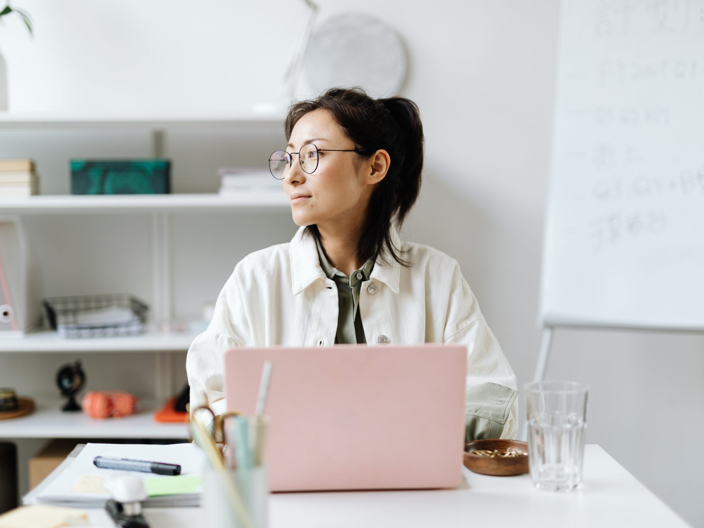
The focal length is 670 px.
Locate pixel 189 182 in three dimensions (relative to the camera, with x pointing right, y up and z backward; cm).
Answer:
(-55, 28, -229)

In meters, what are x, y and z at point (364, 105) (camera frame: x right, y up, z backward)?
(0.03, 0.36, -1.52)

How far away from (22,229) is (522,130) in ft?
5.39

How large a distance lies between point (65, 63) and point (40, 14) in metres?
0.18

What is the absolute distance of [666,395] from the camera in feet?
7.58

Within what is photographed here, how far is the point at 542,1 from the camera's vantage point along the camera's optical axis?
2.26 meters

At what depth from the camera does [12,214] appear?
6.97ft

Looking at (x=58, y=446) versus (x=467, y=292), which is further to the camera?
(x=58, y=446)

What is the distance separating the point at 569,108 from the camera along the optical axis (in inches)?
65.5

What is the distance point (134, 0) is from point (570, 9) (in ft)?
4.62

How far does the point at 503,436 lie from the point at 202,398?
56 cm

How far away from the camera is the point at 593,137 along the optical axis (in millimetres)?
1649

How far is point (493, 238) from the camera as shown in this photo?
2288 mm

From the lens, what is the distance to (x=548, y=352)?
1.73m

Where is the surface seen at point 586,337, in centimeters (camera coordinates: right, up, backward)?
(80, -25, -231)

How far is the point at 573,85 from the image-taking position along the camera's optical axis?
1.67 metres

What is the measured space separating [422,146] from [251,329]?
2.03 feet

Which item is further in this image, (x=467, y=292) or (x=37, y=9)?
(x=37, y=9)

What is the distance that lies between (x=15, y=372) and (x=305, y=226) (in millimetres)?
1364

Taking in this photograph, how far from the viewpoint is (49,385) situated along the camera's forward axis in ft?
7.63

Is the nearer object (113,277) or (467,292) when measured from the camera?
(467,292)
